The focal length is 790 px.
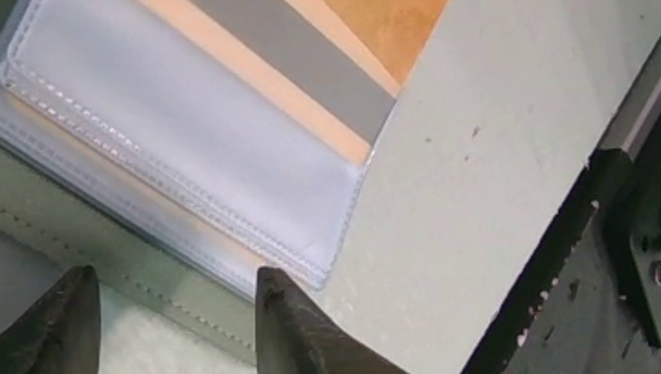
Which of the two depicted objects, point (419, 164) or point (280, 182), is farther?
point (419, 164)

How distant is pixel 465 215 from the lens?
0.250 meters

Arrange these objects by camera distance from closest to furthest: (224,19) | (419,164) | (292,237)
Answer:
(224,19)
(292,237)
(419,164)

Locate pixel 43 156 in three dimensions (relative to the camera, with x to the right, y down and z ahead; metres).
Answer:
(-0.050, -0.005, 0.130)

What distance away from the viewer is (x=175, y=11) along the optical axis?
0.482 ft

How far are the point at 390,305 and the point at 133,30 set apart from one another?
0.115 metres

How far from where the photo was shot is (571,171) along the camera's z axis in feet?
0.995

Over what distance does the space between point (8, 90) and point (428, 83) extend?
0.442 ft

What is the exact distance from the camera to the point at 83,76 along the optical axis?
13.5cm

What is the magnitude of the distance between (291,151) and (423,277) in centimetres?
7.7

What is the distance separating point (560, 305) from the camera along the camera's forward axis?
11.66 inches

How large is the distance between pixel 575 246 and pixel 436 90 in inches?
3.88

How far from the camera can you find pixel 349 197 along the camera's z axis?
190mm

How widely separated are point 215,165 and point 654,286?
236 mm

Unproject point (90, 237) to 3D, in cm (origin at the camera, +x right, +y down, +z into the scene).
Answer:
(-4.5, 1.0, 14.3)

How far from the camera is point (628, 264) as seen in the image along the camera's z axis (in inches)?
12.72

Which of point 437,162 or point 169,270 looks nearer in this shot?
point 169,270

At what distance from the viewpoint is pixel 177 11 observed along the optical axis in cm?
14.7

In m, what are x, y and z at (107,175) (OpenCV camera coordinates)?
(-0.041, -0.002, 0.140)

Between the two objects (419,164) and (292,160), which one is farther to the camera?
(419,164)

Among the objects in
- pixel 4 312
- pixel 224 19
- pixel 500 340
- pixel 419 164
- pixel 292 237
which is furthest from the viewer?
pixel 500 340

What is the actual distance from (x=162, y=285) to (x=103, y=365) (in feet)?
0.066

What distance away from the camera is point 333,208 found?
186 mm
